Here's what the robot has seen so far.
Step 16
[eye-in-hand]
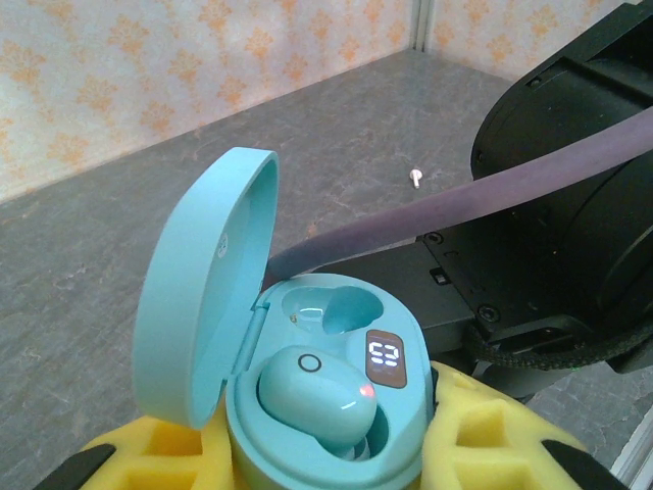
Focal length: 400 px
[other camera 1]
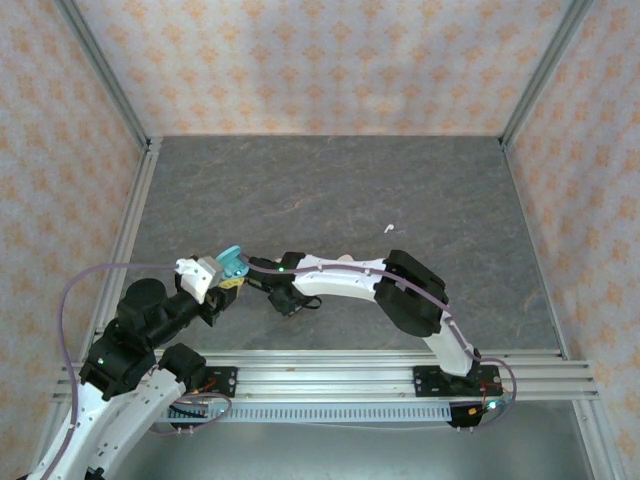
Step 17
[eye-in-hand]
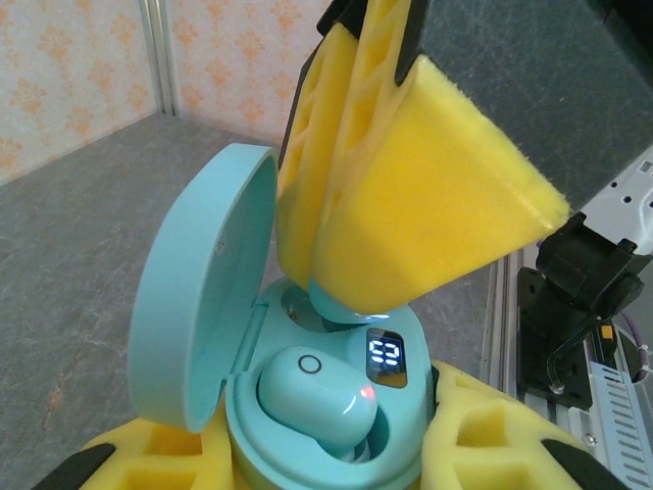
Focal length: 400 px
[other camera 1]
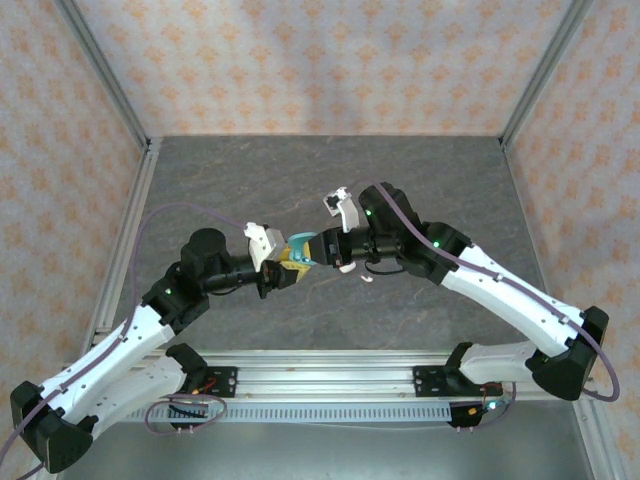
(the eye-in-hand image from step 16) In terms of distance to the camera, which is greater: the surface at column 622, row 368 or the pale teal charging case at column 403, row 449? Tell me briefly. Farther: the surface at column 622, row 368
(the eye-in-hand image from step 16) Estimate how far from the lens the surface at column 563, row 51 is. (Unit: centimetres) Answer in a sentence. It's roughly 13.1cm from the lens.
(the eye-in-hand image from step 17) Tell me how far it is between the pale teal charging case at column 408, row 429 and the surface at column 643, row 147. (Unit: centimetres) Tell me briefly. Close to 6.1cm.
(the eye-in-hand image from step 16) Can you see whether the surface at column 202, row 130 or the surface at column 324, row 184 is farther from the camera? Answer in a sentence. The surface at column 202, row 130 is deeper.
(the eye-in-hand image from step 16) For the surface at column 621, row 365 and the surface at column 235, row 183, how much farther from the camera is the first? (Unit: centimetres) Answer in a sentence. My estimate is 7.3cm.
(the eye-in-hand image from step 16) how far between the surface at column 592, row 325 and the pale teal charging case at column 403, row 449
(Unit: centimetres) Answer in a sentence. My estimate is 9.3cm.
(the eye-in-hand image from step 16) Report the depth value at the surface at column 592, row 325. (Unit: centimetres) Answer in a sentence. I'd say 12.5cm.
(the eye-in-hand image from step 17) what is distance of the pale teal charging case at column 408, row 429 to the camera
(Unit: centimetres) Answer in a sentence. That's 6.9cm.
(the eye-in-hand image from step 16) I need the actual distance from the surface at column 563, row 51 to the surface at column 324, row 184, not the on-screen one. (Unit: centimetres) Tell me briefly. Straight line: 44.2cm.
